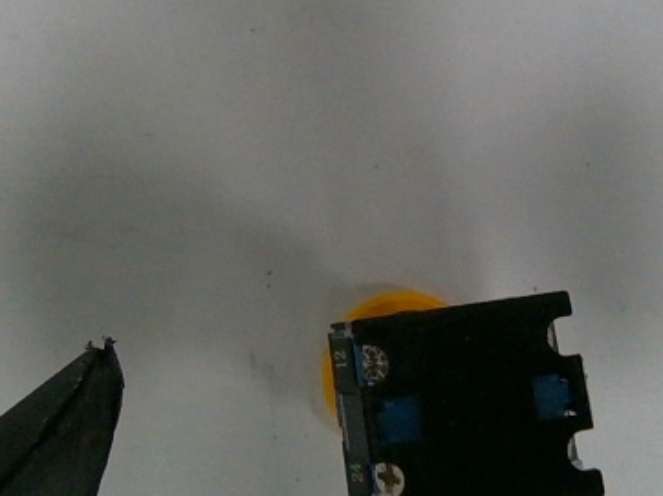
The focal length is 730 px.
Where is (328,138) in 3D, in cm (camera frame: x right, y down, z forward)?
(-0.1, -2.8, 18.4)

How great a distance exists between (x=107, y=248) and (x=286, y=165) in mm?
48

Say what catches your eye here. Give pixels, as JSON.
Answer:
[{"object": "yellow button", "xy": [394, 301]}]

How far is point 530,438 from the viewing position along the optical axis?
0.341 ft

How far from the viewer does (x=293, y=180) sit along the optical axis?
0.183 meters

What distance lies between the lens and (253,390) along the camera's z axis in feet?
0.578

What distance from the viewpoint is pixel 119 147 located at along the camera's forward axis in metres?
0.181

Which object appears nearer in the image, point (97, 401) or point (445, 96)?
point (97, 401)

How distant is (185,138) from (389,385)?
101 mm

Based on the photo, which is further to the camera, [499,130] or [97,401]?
[499,130]

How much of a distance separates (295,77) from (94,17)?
5.4 centimetres

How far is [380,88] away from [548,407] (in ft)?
0.346

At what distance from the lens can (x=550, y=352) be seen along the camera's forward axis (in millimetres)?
106

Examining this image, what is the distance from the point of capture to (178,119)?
0.601 ft

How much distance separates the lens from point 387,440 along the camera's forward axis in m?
0.104

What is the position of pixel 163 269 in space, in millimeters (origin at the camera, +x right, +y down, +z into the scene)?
(-41, 5, 178)

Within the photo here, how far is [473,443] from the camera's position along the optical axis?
104 mm
